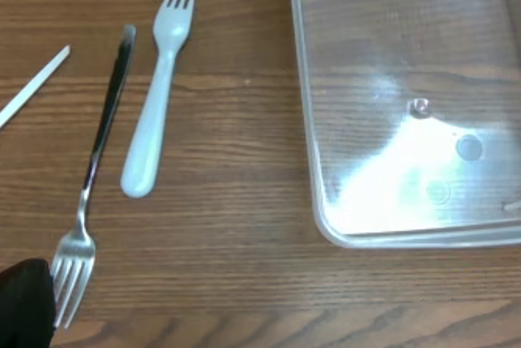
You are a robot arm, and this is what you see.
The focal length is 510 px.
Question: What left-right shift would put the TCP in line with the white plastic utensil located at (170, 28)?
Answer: left: 9.4 cm

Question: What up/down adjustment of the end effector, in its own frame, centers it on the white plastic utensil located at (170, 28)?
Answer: down: 3.8 cm

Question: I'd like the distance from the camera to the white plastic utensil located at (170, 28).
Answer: 36.2 cm

